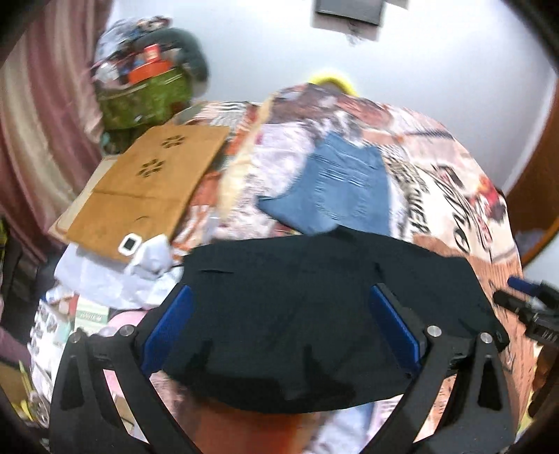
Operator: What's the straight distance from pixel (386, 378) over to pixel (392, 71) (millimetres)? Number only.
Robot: 1550
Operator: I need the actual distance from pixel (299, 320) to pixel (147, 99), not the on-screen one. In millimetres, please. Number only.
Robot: 1353
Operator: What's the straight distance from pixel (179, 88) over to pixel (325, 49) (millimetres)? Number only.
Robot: 975
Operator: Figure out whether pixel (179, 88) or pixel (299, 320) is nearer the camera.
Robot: pixel (299, 320)
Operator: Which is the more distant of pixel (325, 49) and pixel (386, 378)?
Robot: pixel (325, 49)
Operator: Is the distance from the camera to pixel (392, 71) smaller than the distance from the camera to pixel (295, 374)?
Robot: no
